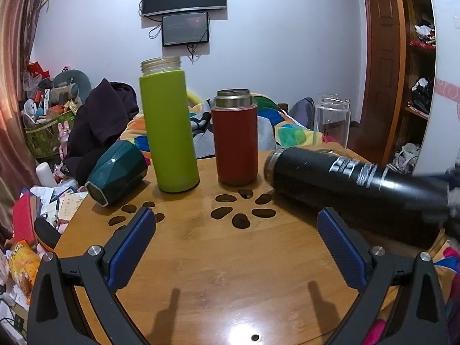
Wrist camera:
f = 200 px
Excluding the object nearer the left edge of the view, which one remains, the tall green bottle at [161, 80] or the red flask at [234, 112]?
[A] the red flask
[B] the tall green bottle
A

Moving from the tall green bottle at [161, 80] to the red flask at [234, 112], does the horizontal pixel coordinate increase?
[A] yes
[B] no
A

